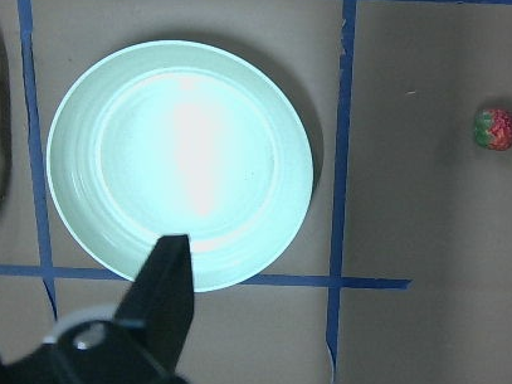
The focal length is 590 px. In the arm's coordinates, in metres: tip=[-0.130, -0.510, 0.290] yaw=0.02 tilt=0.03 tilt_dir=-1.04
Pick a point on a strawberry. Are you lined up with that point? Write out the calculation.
Strawberry: at (497, 127)
Where the gripper would land: (342, 69)
Offset right in the picture ≈ 0.111 m
Offset up in the picture ≈ -0.040 m
Picture right, in the arm's axes = (cos(yaw), sin(yaw)) = (cos(0.02), sin(0.02)) = (1.000, 0.020)
Picture up, in the arm's axes = (-sin(yaw), cos(yaw)) = (-0.020, 1.000)
Move = offset right × picture right + offset up × picture up = 0.111 × (1.000, 0.020) + (-0.040) × (-0.020, 1.000) = (0.112, -0.038) m
Goal = tip + move = (-0.130, -0.510) + (0.112, -0.038) = (-0.018, -0.548) m
Length of the move = √(0.112² + (-0.038)²) = 0.118 m
Lined up (within 0.02 m)? 0.118 ≥ 0.02, so no
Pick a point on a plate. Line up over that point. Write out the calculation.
Plate: at (176, 140)
Where the gripper would land: (342, 69)
Offset right in the picture ≈ -0.127 m
Offset up in the picture ≈ -0.051 m
Picture right, in the arm's axes = (cos(yaw), sin(yaw)) = (cos(0.02), sin(0.02)) = (1.000, 0.020)
Picture up, in the arm's axes = (-sin(yaw), cos(yaw)) = (-0.020, 1.000)
Move = offset right × picture right + offset up × picture up = -0.127 × (1.000, 0.020) + (-0.051) × (-0.020, 1.000) = (-0.126, -0.054) m
Goal = tip + move = (-0.130, -0.510) + (-0.126, -0.054) = (-0.256, -0.564) m
Length of the move = √((-0.126)² + (-0.054)²) = 0.137 m
Lined up before the move (within 0.02 m)? 0.137 ≥ 0.02, so no
